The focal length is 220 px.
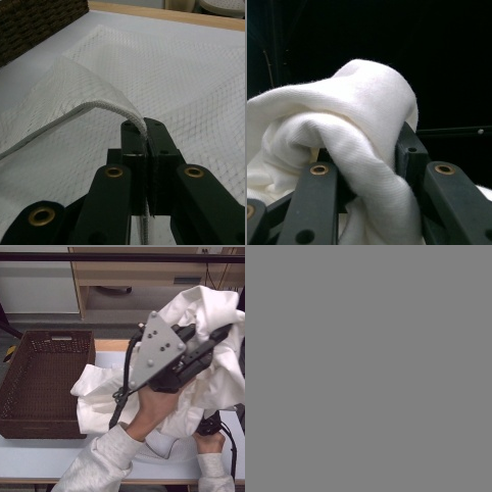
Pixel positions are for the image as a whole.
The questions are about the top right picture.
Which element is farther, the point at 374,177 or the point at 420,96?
the point at 420,96

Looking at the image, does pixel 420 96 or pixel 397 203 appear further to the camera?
pixel 420 96

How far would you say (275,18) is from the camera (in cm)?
131.6

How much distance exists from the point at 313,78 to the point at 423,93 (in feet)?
2.106

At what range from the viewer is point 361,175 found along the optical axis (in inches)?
2.92

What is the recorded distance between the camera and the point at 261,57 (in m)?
1.290

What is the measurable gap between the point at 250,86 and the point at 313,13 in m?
0.557

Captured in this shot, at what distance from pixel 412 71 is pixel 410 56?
0.066 m

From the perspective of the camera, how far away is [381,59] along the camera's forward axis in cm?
110.0

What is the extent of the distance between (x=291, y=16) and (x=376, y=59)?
639mm

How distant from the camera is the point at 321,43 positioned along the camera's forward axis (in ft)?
4.052

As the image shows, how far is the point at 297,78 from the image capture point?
4.456ft

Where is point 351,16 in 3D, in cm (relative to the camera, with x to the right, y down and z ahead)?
(-9.3, -54.4, 112.9)

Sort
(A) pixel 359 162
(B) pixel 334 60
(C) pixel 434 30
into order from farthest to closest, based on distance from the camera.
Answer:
(B) pixel 334 60
(C) pixel 434 30
(A) pixel 359 162

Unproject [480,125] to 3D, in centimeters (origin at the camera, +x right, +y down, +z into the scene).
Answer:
(45.1, 1.5, 96.1)

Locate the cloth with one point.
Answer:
[333,133]

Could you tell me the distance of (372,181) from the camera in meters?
0.075

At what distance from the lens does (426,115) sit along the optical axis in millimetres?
1052
